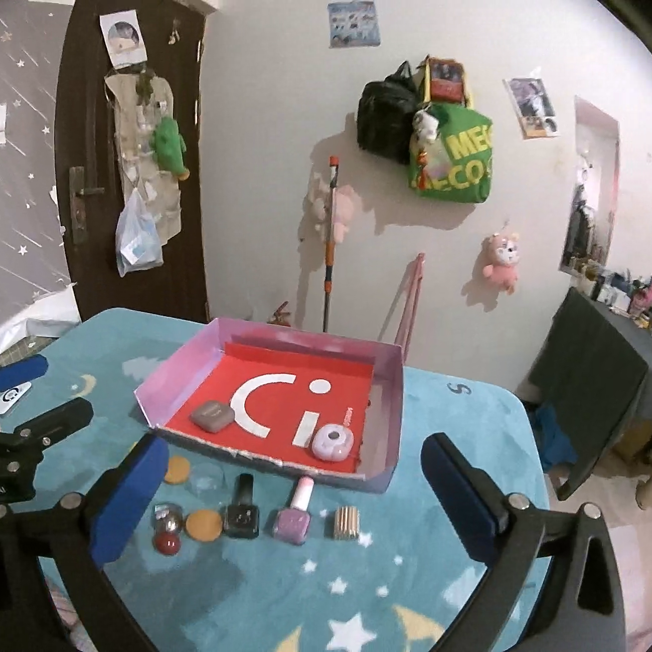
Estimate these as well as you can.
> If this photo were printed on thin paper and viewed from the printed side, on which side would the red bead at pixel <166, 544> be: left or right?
Left.
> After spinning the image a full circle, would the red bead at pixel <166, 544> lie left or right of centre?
Left.
